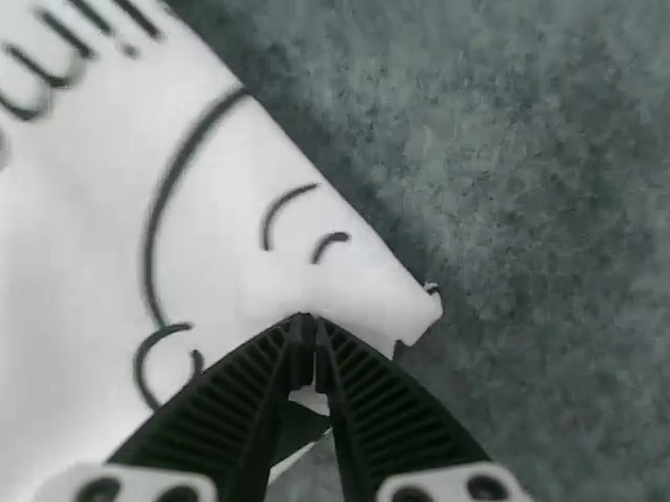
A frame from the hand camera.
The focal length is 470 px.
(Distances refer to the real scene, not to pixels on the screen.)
Q1. I want to know how far point x=469, y=15 is from point x=555, y=164.
A1. 0.047 m.

Q2. Check whether point x=582, y=470 lies at a greater depth than point x=325, y=61.
A2. Yes.

Q3. what is distance between point x=641, y=113 and point x=582, y=470
A3. 0.112 m.

Q4. In the actual world, point x=625, y=214 is how far from point x=325, y=61?
A4. 0.097 m.

